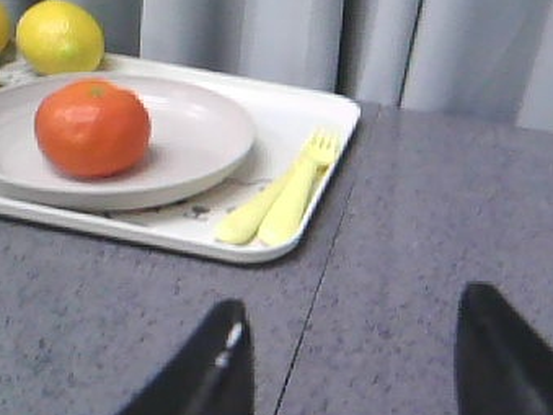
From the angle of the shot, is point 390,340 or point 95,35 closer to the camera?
point 390,340

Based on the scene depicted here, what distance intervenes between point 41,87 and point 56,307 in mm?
254

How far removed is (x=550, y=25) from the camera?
672mm

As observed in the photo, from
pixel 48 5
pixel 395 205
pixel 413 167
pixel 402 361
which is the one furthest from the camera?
pixel 48 5

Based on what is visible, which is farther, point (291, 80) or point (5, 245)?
point (291, 80)

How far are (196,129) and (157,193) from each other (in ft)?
0.461

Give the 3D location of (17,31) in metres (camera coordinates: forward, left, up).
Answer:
(0.687, 0.216, 0.148)

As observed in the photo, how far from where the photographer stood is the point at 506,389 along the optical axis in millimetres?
97

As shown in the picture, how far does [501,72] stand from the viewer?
0.705 m

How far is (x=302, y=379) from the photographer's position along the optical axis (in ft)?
1.275

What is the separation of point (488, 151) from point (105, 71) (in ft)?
1.124

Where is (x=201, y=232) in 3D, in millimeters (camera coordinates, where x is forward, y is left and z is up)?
(493, 45, -15)

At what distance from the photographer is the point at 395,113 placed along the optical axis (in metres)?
0.705

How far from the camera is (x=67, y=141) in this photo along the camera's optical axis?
0.520 meters

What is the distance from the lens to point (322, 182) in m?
0.539

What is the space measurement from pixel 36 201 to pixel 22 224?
17mm

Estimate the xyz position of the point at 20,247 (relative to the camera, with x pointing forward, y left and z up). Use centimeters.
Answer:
(47.9, 14.5, -2.2)

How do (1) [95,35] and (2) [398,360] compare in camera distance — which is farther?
(1) [95,35]

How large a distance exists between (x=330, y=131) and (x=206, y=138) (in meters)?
0.096

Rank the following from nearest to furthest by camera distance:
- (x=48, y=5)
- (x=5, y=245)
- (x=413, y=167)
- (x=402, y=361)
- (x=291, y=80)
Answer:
(x=402, y=361) → (x=5, y=245) → (x=413, y=167) → (x=48, y=5) → (x=291, y=80)

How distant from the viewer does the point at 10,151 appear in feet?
1.910

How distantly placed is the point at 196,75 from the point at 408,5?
0.656 ft

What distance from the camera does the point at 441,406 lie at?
377 millimetres
